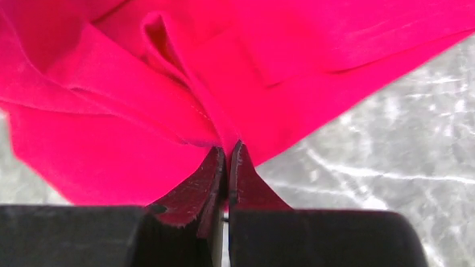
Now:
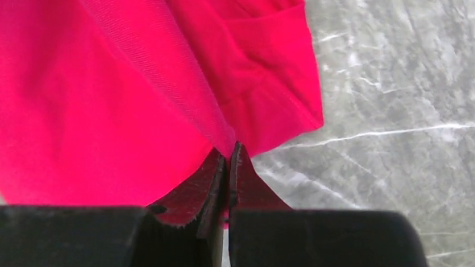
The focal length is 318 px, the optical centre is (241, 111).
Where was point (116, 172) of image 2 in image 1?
hidden
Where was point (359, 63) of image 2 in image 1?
[465, 111]
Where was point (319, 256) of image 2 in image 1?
on the gripper
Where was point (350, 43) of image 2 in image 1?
[461, 90]
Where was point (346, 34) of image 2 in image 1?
[460, 81]
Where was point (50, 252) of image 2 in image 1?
on the gripper
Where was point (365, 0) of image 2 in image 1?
out of view
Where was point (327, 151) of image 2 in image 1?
[412, 186]
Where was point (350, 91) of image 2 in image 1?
[449, 134]
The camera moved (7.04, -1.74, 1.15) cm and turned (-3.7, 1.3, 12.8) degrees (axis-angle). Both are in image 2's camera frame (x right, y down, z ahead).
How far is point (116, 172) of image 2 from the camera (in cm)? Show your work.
Match in image 1: hidden, so can't triangulate
Depth ≈ 22.0 cm
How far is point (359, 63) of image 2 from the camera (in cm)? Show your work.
Match in image 1: (465, 111)
Lens distortion: small
Corrected for the turn = (465, 111) rotated by (3.7, -1.3, -12.8) degrees = (448, 42)
Parallax in x = 448 − 359 = 89 px
Pixels from centre = 448 − 241 = 207 px
Depth = (focal length × move right − pixels from centre × move ahead) / parallax = (318 × 7.04 − 207 × 1.15) / 89 = (2238.72 − 238.05) / 89 = 2000.67 / 89 = 22.5 cm
